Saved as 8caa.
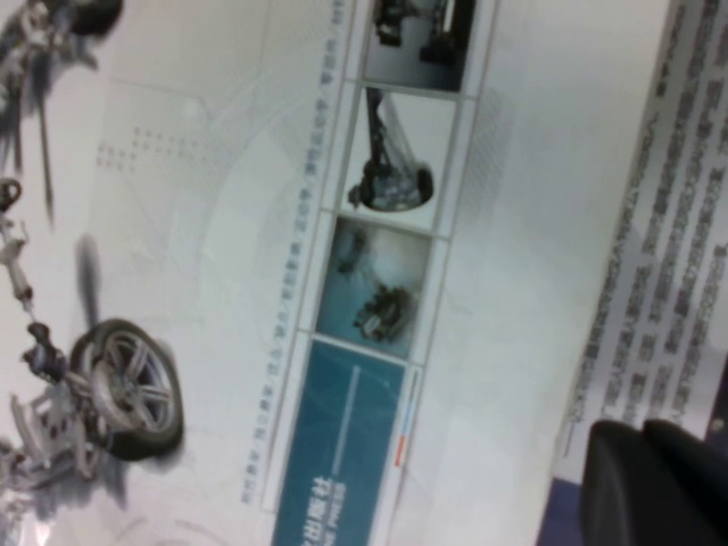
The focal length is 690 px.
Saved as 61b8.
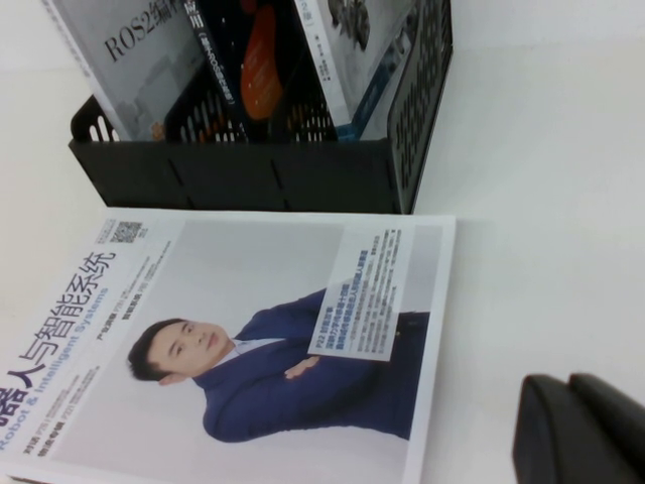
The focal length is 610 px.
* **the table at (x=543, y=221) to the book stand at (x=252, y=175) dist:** 20.8 centimetres
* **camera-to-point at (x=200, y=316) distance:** 41.1 centimetres
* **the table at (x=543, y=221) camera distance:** 43.2 centimetres
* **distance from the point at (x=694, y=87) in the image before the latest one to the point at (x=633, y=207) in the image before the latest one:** 2.6 centimetres
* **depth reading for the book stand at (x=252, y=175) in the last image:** 43.7 centimetres
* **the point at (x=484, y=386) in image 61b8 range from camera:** 35.6 centimetres
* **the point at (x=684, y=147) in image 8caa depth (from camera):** 13.9 centimetres
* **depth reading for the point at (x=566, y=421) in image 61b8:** 9.5 centimetres
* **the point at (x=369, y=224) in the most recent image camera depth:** 43.6 centimetres
